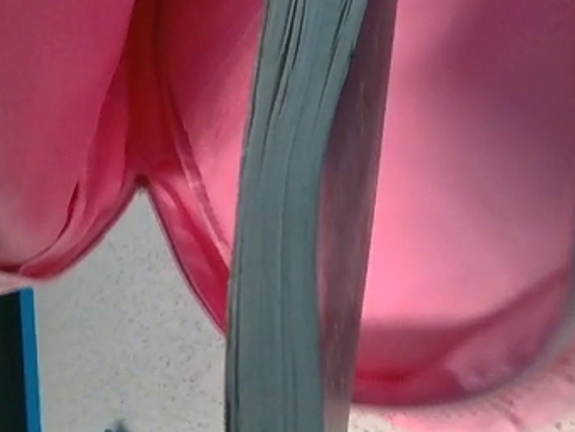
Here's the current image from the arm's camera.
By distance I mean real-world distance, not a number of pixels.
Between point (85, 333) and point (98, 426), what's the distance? 0.092 metres
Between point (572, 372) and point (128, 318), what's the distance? 0.401 metres
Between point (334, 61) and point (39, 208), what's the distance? 0.184 metres
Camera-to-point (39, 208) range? 0.236 metres
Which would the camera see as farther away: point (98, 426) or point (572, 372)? point (98, 426)
